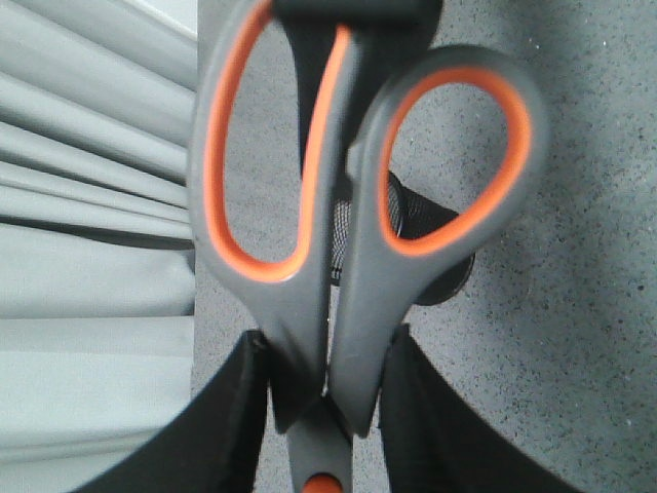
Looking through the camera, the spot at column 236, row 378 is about 8.9 centimetres away.
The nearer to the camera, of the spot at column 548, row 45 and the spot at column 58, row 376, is the spot at column 548, row 45.
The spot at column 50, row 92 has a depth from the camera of 63.8 centimetres.
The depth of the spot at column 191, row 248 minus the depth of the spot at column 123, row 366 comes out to 18.3 centimetres.
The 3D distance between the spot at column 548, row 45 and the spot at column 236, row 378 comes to 39.5 centimetres.
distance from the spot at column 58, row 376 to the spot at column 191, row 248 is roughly 26.6 centimetres
